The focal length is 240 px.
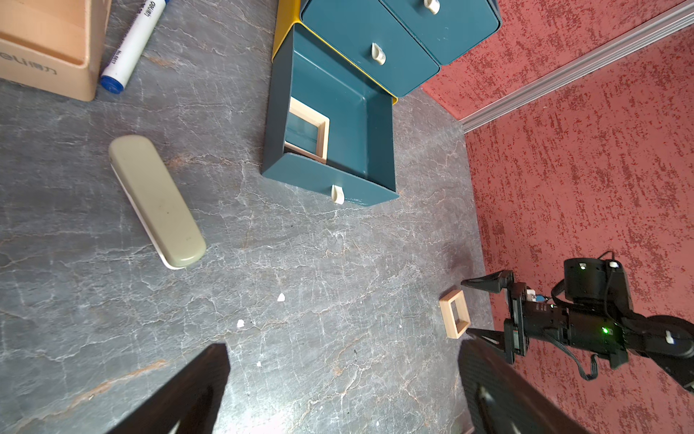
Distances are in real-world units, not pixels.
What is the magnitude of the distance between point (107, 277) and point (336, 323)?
0.236 metres

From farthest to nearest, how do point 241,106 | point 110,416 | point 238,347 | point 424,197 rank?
point 424,197
point 241,106
point 238,347
point 110,416

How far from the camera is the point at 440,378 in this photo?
44.0 centimetres

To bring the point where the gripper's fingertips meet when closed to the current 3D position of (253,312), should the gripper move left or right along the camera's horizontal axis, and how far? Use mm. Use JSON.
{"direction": "left", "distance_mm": 95}

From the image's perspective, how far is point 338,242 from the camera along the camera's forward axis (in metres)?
0.351

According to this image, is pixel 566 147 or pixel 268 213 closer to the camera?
pixel 268 213

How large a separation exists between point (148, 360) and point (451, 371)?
1.597ft

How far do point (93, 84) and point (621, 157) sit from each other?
89.8 cm

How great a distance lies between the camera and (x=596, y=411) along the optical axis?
0.518 m

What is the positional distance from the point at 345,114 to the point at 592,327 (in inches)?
18.91

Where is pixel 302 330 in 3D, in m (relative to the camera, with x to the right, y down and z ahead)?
(-0.049, 0.127, 0.287)

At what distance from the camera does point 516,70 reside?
638 mm

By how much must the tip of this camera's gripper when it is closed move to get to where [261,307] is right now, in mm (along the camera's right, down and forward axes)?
(-88, 43, 167)

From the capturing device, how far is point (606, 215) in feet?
1.806

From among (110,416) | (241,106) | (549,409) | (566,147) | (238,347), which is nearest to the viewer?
(549,409)

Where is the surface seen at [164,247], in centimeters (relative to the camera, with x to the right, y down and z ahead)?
(-13.7, 2.3, 18.6)

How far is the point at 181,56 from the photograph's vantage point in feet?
0.858

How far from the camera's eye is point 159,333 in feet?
0.670

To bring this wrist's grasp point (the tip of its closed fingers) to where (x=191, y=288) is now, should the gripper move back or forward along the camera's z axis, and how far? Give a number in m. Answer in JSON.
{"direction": "forward", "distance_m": 0.130}

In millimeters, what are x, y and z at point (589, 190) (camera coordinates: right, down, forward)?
(586, -56, 578)

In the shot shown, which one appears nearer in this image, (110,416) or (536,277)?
(110,416)

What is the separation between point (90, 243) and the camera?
18.8 centimetres

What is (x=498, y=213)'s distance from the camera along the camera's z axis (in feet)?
2.360

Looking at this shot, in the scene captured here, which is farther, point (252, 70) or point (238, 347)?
point (252, 70)

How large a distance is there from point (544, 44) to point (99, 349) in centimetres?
89.2

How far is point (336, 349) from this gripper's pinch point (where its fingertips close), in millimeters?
243

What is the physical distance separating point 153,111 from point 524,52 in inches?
30.11
